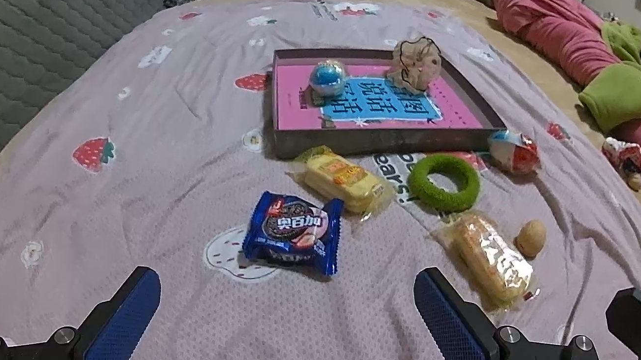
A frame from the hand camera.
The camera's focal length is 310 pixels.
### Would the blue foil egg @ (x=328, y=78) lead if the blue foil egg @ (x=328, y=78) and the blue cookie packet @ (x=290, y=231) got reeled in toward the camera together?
No

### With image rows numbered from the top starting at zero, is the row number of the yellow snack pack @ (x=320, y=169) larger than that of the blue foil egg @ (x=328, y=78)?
Yes

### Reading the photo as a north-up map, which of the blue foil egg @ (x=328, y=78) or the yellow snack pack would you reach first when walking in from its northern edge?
The blue foil egg

